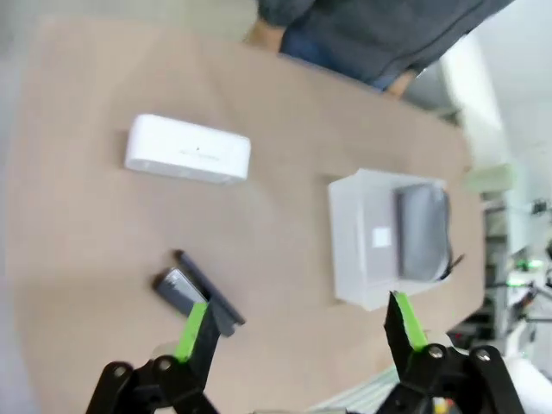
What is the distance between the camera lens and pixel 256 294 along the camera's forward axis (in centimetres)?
42.2

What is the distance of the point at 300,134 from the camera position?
1.605 ft

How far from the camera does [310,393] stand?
1.519ft

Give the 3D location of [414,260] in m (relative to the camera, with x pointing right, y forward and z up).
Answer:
(0.255, 0.561, -0.071)

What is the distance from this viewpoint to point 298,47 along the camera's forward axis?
0.560m

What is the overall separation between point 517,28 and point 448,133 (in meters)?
1.918

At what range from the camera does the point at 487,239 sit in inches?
69.22

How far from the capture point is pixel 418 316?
2.121 feet

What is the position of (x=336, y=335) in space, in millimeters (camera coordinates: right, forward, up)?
(93, 501, -192)

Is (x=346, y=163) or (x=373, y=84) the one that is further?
(x=373, y=84)

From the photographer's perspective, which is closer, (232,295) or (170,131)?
(170,131)

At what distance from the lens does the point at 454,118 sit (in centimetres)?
119.9

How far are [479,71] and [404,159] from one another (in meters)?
1.239

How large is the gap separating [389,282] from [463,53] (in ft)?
4.396

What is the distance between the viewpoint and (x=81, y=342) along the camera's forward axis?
28.7 centimetres

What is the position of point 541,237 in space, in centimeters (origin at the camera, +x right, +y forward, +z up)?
(210.2, 191.0, -11.8)

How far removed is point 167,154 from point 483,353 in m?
0.303

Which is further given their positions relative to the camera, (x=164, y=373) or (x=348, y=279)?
(x=348, y=279)

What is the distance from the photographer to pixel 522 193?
5.880ft

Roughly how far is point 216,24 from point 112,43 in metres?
1.145

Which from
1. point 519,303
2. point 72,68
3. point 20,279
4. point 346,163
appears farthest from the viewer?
point 519,303

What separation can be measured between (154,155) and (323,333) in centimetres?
37.1

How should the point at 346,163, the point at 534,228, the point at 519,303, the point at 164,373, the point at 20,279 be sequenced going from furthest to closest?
the point at 534,228 > the point at 519,303 > the point at 346,163 > the point at 20,279 > the point at 164,373
